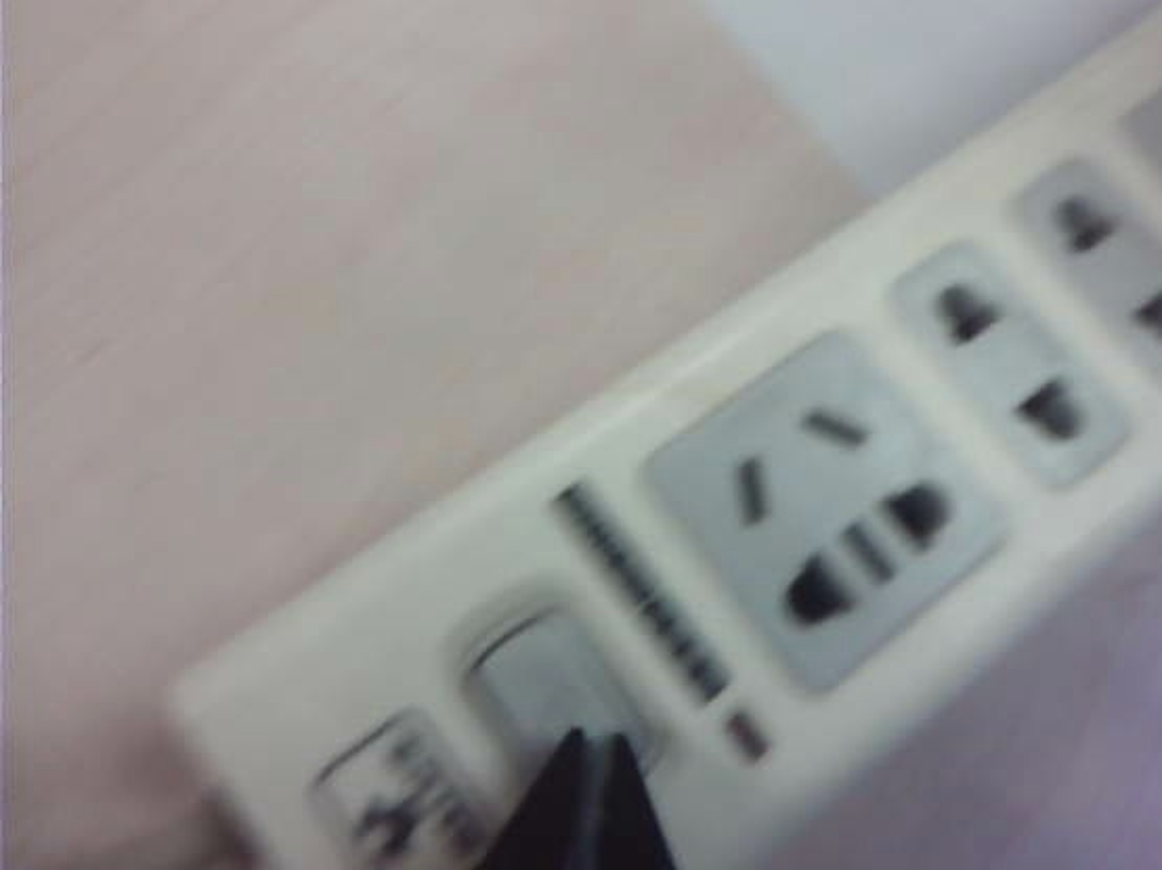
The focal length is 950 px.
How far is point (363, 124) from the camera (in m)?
0.156
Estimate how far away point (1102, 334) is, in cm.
12.6
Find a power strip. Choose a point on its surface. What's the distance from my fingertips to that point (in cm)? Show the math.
Where the fingertips would meet: pixel (595, 750), depth ≈ 9.5 cm
Power strip: pixel (762, 554), depth ≈ 11.1 cm
Ahead = object depth − fingertip depth = 11.1 − 9.5 = 1.6 cm
Right of the fingertips ≈ 1.8 cm
Down from the fingertips ≈ -1.6 cm
Straight-line distance = √(ahead² + right² + down²) = √(1.6² + 1.8² + (-1.6)²) = 2.9 cm
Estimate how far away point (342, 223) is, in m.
0.151
